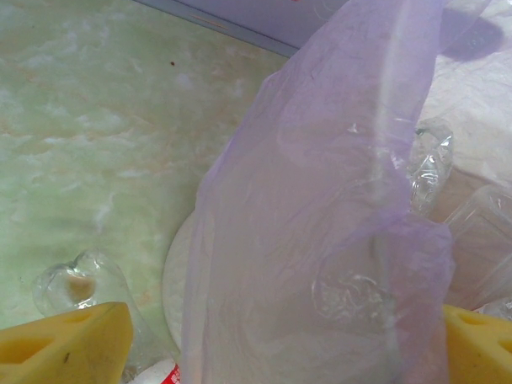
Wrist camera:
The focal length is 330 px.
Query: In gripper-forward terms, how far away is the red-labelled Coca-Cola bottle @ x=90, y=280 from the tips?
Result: 146 millimeters
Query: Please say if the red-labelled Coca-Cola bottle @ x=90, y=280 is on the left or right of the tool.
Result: Left
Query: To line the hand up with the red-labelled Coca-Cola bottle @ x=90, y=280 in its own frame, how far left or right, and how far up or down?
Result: 163 millimeters to the left, then 135 millimeters down
